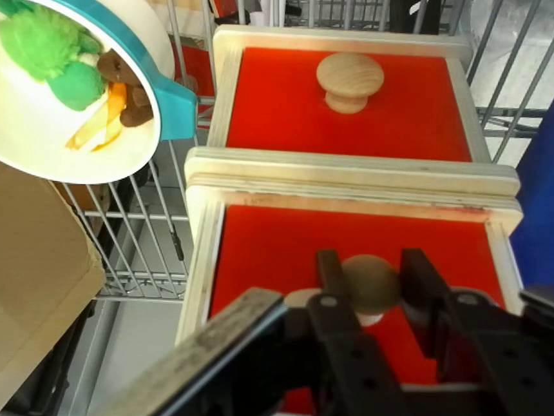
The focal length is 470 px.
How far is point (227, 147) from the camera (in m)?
0.21
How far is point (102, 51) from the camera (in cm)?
27.3
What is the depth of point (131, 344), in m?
1.08
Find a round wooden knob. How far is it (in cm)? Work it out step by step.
Location: (350, 73)
Endpoints: (326, 103), (366, 56)
Size in pixels = sqrt((366 - 326)**2 + (103 - 56)**2) = 62 px
Physical size ~ 3.0 cm
Depth = focal length * physical size / size in pixels = 470 * 3.0 / 62 = 22.7 cm
